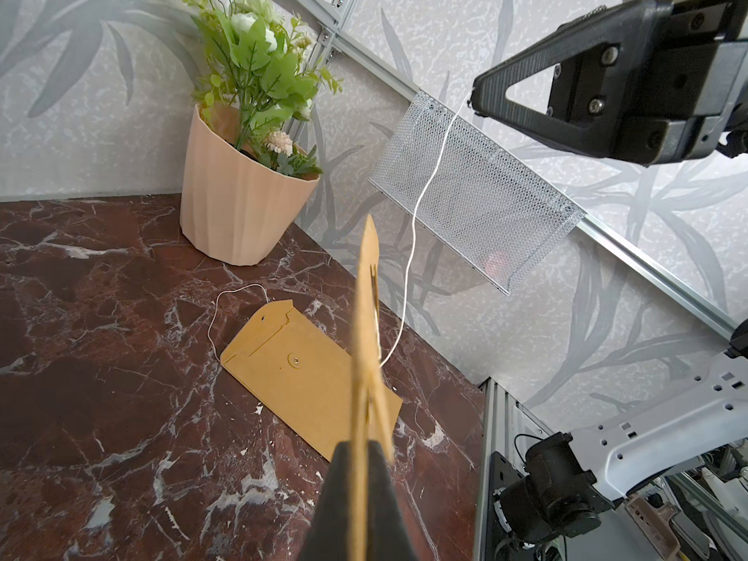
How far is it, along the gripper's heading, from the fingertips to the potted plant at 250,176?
~37.9 centimetres.
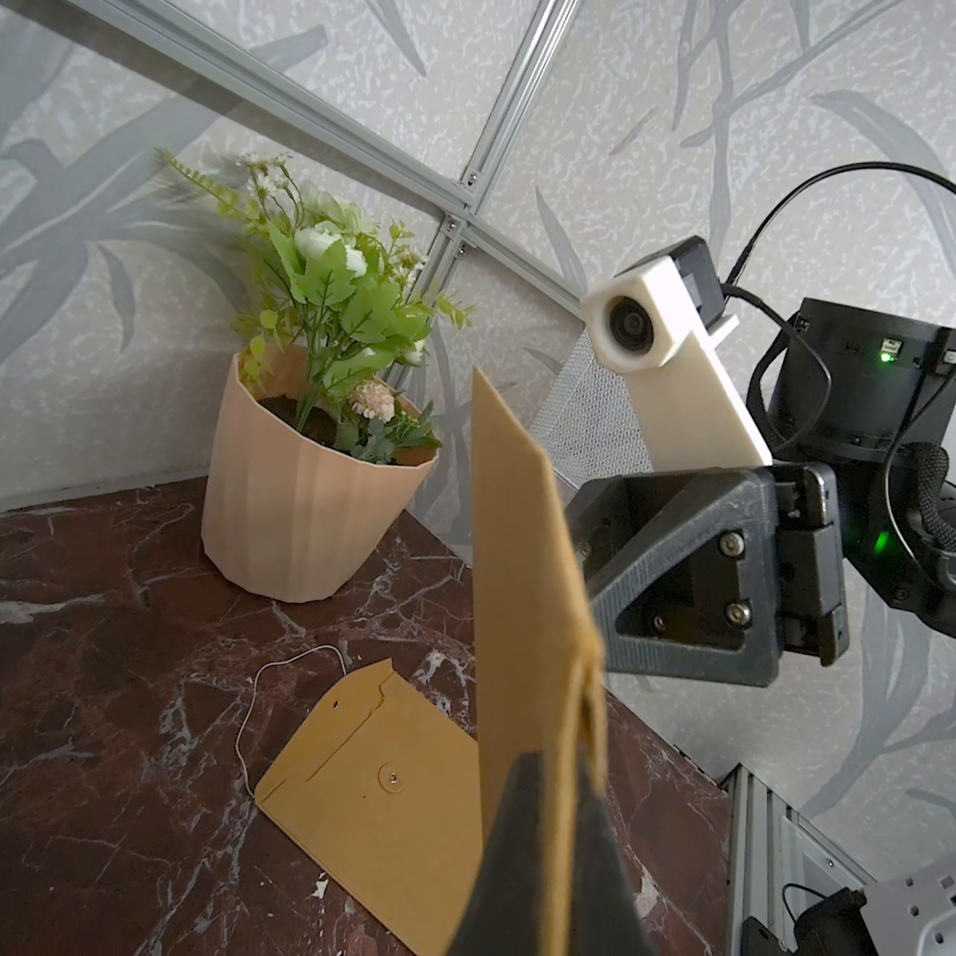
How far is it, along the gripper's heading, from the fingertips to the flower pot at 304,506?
~34.3 centimetres.
